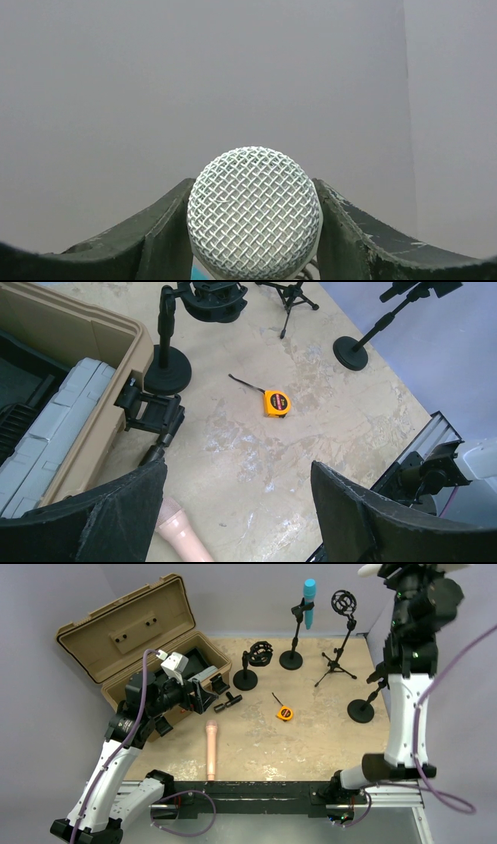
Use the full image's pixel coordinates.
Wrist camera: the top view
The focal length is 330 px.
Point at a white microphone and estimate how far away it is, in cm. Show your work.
Pixel: (255, 215)
Endpoints: (188, 203), (320, 233)
Span in pixels = sqrt((320 - 188)**2 + (233 - 203)**2) = 135 px
Physical span ~ 4.4 cm
Depth = focal length * physical span / span in pixels = 330 * 4.4 / 135 = 10.8 cm
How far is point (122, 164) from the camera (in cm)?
53.2
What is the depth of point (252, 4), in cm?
45.7
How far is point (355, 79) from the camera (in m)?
0.52
